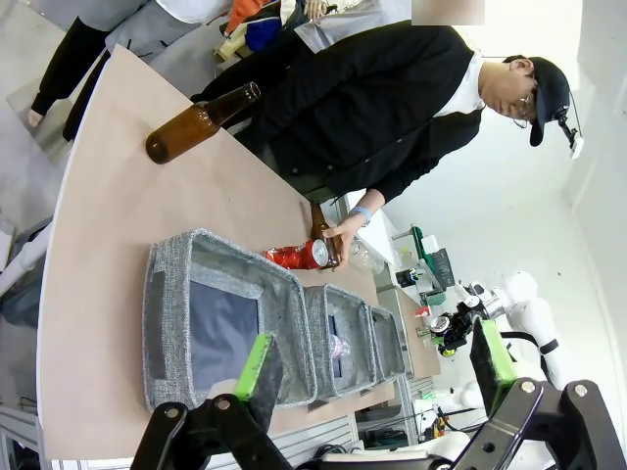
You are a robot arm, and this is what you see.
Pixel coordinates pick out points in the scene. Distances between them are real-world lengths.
Q1. how far the spot at (x=587, y=200) from the spot at (x=442, y=269)
A1. 2.17 metres.

Q2. how far the spot at (x=110, y=165) from the spot at (x=91, y=446)
A2. 0.35 metres.

Q3. how far the spot at (x=264, y=134) from the spot at (x=433, y=369)
A3. 2.26 metres.

Q4. From this vantage point, how far off is the spot at (x=587, y=200)?
A4. 3.03 metres.

Q5. Of the spot at (x=442, y=269) and the spot at (x=91, y=446), which sits deeper in the scene?
A5. The spot at (x=442, y=269).

Q6. What depth would a depth sensor at the camera report for the spot at (x=264, y=134)?
A6. 0.84 metres.

